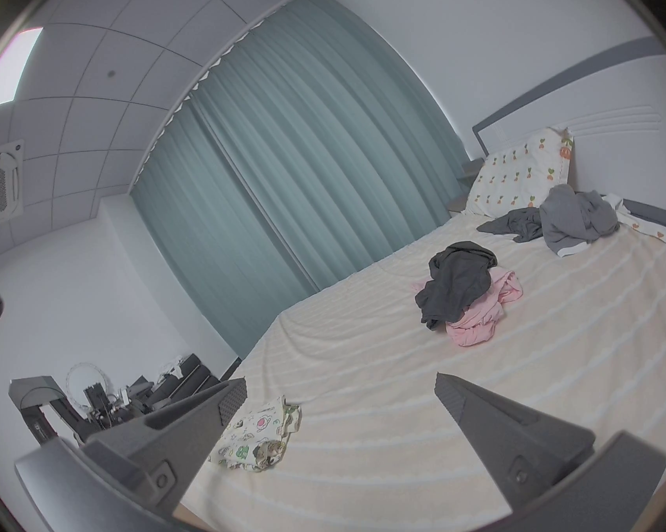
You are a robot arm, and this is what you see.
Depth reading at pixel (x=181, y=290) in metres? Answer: 2.29
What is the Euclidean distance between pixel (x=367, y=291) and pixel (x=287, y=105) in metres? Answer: 1.62
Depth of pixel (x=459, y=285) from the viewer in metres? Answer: 0.45
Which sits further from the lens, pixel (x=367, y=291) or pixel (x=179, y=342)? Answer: pixel (x=179, y=342)
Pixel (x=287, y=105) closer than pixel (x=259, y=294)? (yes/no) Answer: Yes.
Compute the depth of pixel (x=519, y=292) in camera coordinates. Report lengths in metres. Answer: 0.39
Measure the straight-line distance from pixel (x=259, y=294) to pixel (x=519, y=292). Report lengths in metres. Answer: 2.07
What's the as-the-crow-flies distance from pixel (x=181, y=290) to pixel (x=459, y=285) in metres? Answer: 2.97
